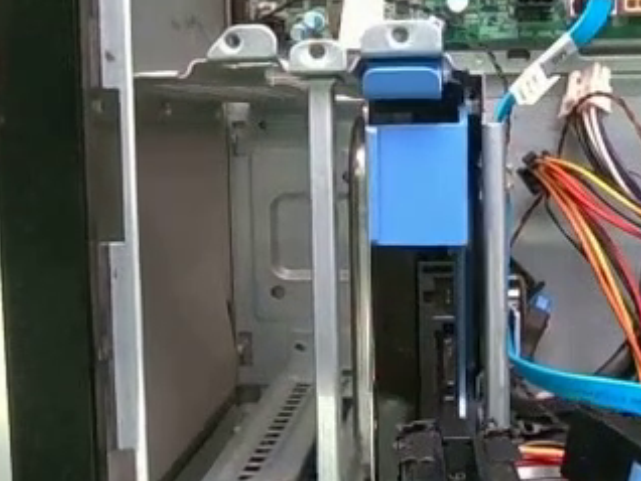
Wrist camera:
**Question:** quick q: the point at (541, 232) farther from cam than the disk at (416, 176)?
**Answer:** yes

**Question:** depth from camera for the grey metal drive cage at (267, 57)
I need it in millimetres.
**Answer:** 171 millimetres

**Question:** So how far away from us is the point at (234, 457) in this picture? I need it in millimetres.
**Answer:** 250 millimetres

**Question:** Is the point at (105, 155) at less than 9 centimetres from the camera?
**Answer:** no

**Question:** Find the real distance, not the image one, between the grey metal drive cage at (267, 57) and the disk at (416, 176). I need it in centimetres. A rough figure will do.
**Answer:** 4 centimetres

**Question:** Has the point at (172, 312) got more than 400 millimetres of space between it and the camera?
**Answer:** no

